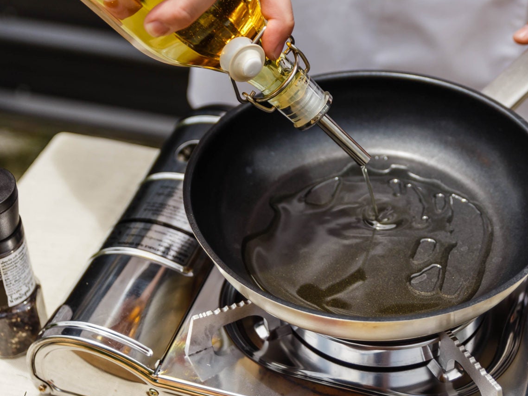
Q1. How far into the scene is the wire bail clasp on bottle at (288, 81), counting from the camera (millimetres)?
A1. The z-distance from the camera to the wire bail clasp on bottle at (288, 81) is 693 mm.

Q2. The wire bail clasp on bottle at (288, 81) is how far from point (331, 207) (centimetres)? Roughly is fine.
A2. The straight-line distance between point (331, 207) and the wire bail clasp on bottle at (288, 81) is 13 cm.

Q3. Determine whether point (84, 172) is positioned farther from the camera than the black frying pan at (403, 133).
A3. yep

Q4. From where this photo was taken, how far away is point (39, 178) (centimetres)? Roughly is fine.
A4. The estimated depth of point (39, 178) from the camera is 97 cm.

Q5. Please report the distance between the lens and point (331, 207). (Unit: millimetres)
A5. Point (331, 207) is at a depth of 783 mm.

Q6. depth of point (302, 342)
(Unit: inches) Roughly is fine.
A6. From where the picture was taken, point (302, 342) is about 29 in away.

